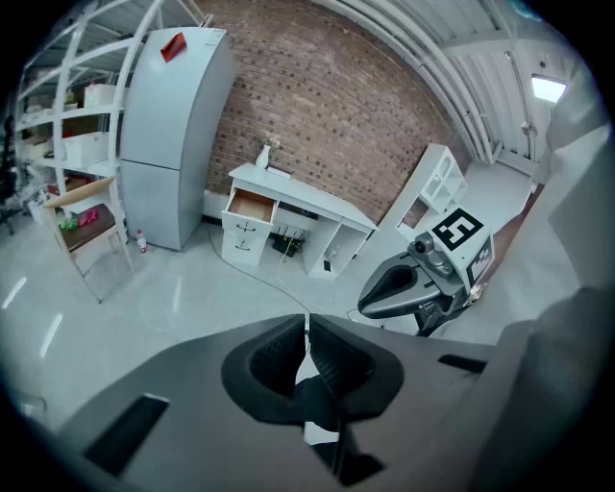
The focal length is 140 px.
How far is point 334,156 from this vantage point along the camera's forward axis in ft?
4.945

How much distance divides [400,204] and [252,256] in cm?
206.2

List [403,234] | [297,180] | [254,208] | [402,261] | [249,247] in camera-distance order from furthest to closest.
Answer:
[403,234], [297,180], [249,247], [254,208], [402,261]

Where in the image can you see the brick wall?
[327, 105]

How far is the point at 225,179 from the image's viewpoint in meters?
1.388

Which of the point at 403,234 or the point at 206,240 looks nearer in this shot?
the point at 206,240

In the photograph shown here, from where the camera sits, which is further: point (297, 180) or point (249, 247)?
point (297, 180)

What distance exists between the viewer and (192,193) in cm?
104.9

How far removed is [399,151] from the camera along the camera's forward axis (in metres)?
1.585

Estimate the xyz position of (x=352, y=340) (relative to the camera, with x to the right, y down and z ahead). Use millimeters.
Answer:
(23, 53, 68)

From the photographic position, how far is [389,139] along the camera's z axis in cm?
147.7

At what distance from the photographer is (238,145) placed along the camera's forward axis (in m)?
1.226

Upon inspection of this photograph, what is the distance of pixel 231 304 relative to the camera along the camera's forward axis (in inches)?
38.46

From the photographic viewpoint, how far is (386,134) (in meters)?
1.429

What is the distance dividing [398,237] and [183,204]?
94.56 inches

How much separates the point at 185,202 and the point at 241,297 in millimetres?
908

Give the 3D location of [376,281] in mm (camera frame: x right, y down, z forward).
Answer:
(95, 55, 192)

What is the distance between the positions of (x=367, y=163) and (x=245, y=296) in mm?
1977
